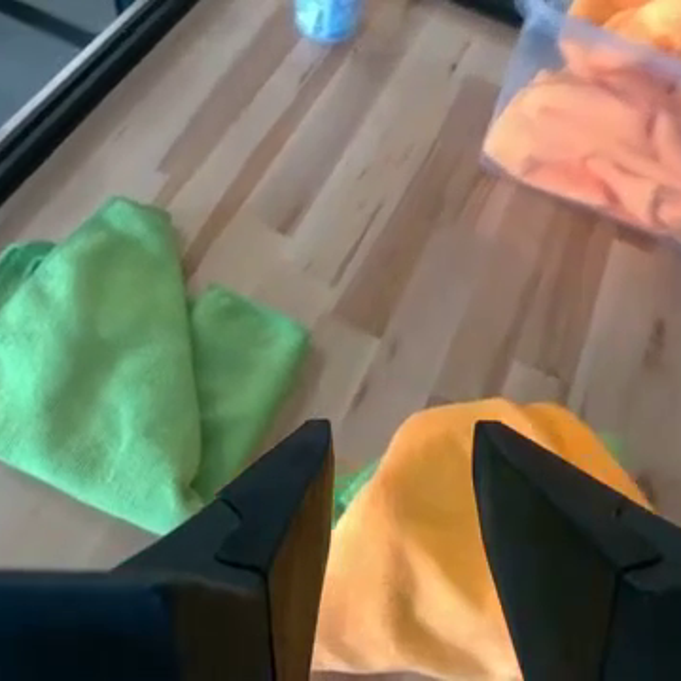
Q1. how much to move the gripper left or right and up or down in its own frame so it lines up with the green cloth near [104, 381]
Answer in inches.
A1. 6 inches left; 3 inches down

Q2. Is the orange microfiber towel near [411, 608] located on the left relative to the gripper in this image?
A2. no

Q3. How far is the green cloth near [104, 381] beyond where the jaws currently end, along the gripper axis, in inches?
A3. 9 inches

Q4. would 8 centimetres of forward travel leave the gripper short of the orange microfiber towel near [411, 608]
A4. yes

